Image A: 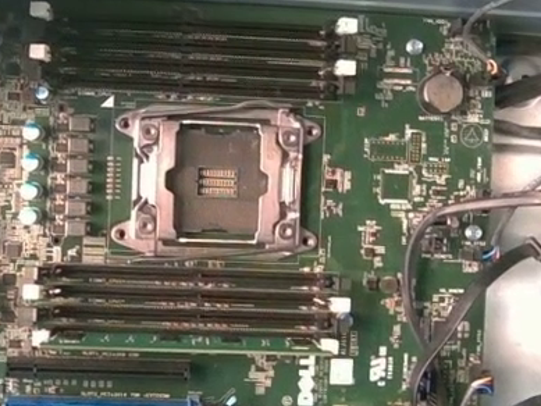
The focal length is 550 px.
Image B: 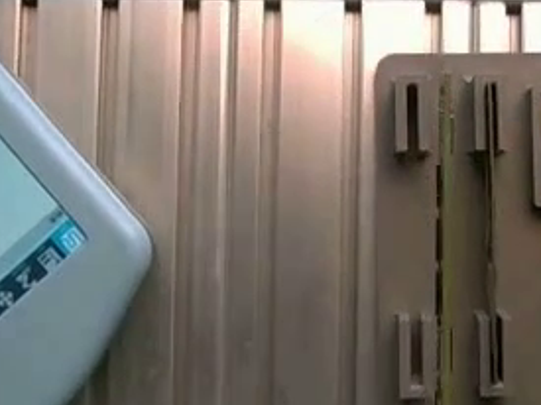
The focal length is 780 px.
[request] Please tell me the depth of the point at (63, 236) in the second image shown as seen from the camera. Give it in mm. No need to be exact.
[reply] 357
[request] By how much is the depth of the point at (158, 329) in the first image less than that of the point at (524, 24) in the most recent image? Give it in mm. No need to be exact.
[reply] 95
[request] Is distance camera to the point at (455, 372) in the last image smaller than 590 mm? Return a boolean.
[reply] true
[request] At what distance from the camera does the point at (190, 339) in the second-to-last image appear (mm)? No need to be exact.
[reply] 274
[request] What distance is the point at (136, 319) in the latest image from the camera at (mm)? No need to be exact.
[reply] 388
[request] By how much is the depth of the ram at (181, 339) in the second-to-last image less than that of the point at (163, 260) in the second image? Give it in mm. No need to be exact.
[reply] 114
